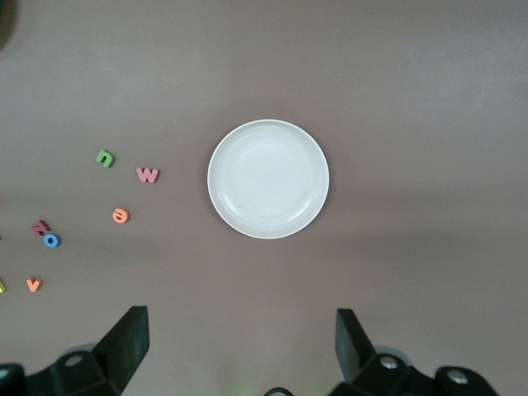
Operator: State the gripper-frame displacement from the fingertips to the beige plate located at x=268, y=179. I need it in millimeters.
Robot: 19 mm right; 49 mm up; 387 mm forward
